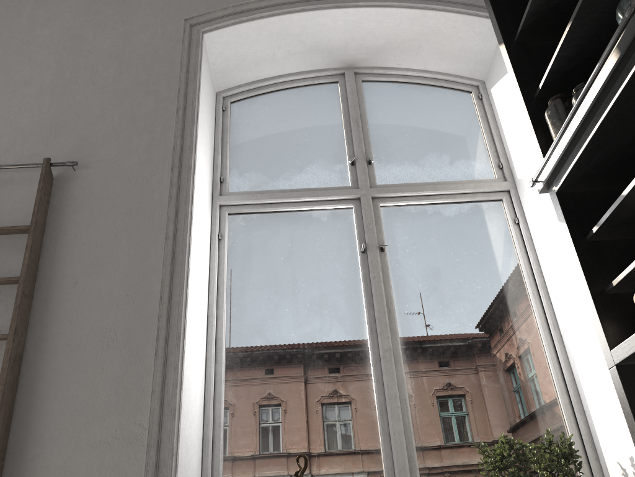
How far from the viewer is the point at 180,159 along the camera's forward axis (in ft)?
8.93

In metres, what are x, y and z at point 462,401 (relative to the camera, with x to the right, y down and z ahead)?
(0.70, 0.76, 2.65)

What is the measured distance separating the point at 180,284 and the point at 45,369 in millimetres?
620

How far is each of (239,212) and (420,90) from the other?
151cm

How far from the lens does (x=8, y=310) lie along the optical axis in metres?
2.33

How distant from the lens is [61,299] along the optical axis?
2.36 m

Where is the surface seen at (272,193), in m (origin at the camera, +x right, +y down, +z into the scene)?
(-0.26, -0.29, 3.21)

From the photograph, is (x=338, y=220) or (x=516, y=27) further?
(x=338, y=220)

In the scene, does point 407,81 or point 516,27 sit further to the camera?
point 407,81

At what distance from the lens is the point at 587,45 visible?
2192 mm

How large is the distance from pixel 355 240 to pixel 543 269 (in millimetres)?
1016

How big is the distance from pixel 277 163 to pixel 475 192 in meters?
1.20

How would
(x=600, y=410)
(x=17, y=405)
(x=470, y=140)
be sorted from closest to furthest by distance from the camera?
(x=17, y=405)
(x=600, y=410)
(x=470, y=140)

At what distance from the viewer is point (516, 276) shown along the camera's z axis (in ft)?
9.81

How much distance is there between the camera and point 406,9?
3345 mm

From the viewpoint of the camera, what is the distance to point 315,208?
320 cm

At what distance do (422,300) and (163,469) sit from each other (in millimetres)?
1532

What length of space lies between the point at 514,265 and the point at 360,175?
39.8 inches

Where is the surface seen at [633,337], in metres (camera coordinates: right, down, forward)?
(0.99, 0.29, 1.72)

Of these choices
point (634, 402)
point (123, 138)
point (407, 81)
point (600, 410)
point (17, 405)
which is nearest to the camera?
point (634, 402)

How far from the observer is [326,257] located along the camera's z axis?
3.05m

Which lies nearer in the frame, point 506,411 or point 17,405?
point 17,405

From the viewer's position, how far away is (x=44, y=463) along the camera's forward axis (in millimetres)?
2024
